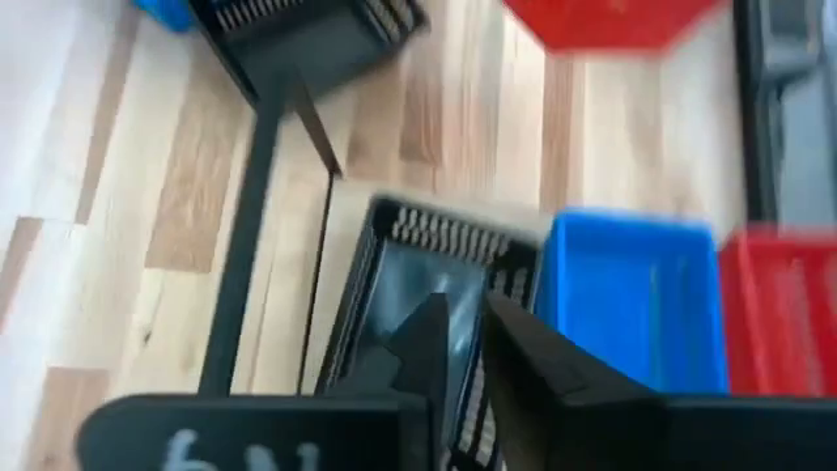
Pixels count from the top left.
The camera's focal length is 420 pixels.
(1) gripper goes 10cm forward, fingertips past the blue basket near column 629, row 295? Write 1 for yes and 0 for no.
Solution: 0
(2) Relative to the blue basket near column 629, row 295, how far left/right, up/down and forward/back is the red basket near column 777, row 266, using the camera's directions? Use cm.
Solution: right: 12.7; up: 2.1; forward: 1.2
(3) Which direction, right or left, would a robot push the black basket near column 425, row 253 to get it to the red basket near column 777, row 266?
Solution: right
